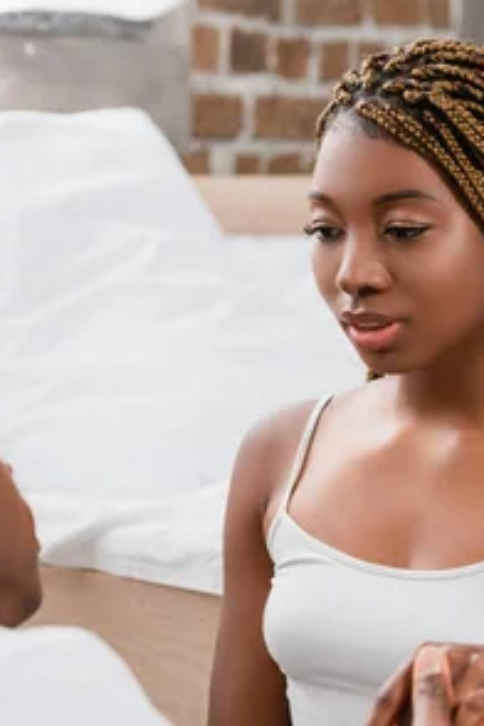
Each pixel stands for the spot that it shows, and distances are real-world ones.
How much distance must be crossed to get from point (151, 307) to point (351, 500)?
1.01m

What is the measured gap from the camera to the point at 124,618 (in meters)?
2.04

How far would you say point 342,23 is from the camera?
3530 millimetres

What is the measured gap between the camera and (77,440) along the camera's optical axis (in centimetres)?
225

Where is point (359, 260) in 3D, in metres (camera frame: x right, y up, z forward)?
(0.07, 0.06, 1.39)

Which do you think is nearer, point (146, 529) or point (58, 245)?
point (146, 529)

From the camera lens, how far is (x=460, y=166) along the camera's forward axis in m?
1.39

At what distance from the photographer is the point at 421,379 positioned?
4.86 feet

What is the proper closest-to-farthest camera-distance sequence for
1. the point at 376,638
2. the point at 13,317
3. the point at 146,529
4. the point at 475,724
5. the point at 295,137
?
the point at 475,724
the point at 376,638
the point at 146,529
the point at 13,317
the point at 295,137

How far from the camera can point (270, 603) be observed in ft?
4.71

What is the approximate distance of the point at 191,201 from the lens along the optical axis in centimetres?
269

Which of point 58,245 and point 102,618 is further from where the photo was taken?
point 58,245

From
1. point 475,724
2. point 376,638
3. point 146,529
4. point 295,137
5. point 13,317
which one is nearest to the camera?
point 475,724

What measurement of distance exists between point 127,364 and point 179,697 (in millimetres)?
474

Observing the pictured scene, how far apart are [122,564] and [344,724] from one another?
2.18 ft

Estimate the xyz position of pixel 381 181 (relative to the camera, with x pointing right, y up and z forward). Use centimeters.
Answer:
(9, 12, 140)

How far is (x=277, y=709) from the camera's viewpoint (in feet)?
4.89

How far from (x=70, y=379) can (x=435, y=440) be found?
92 centimetres

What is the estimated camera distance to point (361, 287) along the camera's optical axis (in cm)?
138

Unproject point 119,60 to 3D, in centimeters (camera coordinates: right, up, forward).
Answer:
(-17, 41, 303)

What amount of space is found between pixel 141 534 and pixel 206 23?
4.57ft

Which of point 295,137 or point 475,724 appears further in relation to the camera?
point 295,137

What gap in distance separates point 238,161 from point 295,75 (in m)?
0.20
